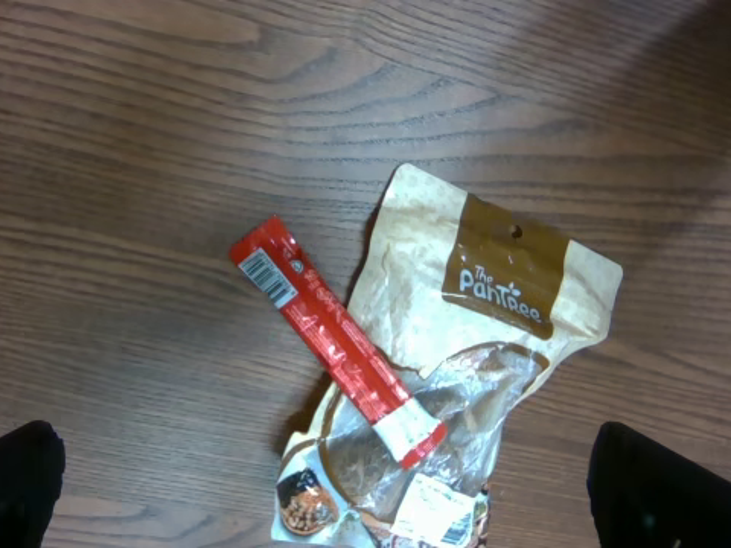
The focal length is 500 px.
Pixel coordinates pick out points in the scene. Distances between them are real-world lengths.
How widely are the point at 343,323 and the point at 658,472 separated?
202 mm

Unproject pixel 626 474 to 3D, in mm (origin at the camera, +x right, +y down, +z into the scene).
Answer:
(42, 33, 84)

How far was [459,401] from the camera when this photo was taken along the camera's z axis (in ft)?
0.958

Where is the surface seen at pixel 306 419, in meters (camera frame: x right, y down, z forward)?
(-0.036, 0.089, 0.300)

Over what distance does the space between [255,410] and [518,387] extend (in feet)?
0.514

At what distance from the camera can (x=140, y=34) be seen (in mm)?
235

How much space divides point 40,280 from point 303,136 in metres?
0.162

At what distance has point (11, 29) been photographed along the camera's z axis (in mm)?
222

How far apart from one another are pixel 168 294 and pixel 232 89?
116mm

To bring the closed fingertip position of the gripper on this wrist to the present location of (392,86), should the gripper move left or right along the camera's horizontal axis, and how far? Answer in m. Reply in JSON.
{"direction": "right", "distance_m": 0.024}

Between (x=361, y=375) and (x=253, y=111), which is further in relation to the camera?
(x=361, y=375)

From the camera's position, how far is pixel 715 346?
0.344 metres

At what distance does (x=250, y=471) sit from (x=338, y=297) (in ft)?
0.405

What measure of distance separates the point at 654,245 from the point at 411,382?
0.566 ft

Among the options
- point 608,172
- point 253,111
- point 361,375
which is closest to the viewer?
point 253,111

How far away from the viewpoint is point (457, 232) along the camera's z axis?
0.277 metres

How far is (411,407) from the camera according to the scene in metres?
0.278

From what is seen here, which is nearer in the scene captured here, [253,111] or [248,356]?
[253,111]

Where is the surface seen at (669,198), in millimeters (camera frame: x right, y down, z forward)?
(181, -45, 313)

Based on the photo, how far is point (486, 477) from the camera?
0.307m

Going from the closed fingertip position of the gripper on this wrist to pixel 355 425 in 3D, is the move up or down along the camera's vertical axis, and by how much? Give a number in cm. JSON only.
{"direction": "down", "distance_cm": 5.3}

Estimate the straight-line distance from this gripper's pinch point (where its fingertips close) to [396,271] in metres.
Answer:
0.179

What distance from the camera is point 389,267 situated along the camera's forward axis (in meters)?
0.269

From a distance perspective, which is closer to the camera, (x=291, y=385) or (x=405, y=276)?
(x=405, y=276)

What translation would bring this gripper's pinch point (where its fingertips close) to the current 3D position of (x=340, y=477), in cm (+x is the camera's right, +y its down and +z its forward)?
(-0.5, 8.3, 18.9)

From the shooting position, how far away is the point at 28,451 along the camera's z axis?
7.3 cm

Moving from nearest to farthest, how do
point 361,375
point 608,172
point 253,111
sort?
1. point 253,111
2. point 361,375
3. point 608,172
